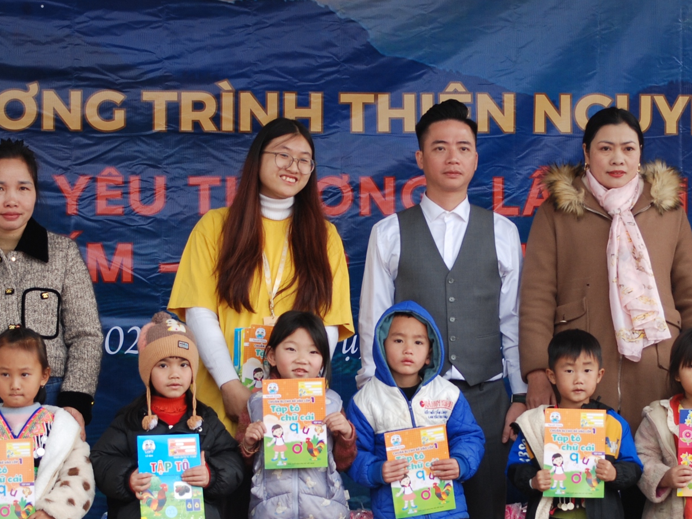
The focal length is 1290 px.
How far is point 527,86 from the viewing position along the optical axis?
5746mm

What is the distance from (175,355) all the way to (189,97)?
1914mm

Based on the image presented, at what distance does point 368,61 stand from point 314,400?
2238 millimetres

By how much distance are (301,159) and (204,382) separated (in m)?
0.82

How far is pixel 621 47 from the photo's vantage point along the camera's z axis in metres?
5.75

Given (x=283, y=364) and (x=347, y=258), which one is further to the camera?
(x=347, y=258)

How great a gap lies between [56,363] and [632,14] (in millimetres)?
2998

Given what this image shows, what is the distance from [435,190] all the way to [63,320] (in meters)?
1.34

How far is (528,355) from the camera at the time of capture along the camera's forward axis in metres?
4.38

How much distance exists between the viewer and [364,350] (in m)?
4.38

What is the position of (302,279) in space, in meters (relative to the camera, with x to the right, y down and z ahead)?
(-0.14, 0.07, 4.38)

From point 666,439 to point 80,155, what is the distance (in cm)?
289

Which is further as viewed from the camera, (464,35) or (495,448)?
(464,35)

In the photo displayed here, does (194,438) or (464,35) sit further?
(464,35)

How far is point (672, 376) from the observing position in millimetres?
4141

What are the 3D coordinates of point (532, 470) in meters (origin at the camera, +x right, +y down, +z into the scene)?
(0.58, 0.66, 4.00)

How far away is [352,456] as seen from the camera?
164 inches

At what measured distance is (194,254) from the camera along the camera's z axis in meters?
4.43

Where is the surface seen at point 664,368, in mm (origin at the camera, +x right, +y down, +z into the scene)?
(1094, 375, 4358)

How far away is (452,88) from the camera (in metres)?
5.73

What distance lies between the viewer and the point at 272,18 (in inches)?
226
